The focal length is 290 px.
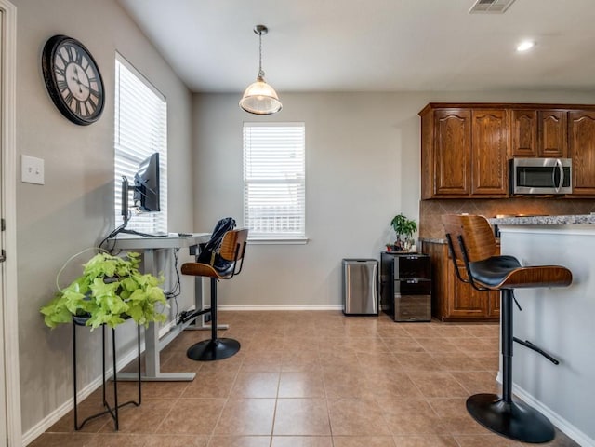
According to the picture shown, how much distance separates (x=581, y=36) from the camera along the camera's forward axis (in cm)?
263

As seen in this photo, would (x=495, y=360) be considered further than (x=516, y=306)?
Yes

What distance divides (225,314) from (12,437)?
226 centimetres

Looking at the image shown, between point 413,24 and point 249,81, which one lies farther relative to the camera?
point 249,81

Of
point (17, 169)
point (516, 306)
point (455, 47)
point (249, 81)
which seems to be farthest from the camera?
point (249, 81)

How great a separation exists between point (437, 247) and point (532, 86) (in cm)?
240

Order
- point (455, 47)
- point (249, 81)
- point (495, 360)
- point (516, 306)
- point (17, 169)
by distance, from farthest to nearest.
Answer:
point (249, 81) > point (455, 47) > point (495, 360) > point (516, 306) > point (17, 169)

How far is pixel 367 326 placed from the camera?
314 cm

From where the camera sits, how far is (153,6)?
7.43 feet

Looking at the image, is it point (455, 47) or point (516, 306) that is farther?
point (455, 47)

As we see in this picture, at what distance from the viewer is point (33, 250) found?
1.49 meters

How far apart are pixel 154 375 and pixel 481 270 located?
7.26ft

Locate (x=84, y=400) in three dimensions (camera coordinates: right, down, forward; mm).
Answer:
(-1335, 1108, 1811)

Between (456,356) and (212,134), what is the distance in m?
3.60

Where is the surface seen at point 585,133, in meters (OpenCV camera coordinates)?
(3.45, -1.08, 3.47)

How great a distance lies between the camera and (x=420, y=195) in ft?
12.4

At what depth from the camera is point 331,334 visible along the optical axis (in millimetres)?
2898

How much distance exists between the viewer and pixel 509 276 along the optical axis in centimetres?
138

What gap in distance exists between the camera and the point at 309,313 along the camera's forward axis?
3.60m

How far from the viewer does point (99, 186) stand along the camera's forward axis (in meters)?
1.99

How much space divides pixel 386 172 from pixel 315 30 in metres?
1.90

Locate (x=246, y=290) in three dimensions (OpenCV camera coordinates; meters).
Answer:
(-0.66, 0.86, 3.75)

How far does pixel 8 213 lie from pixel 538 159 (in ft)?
15.4
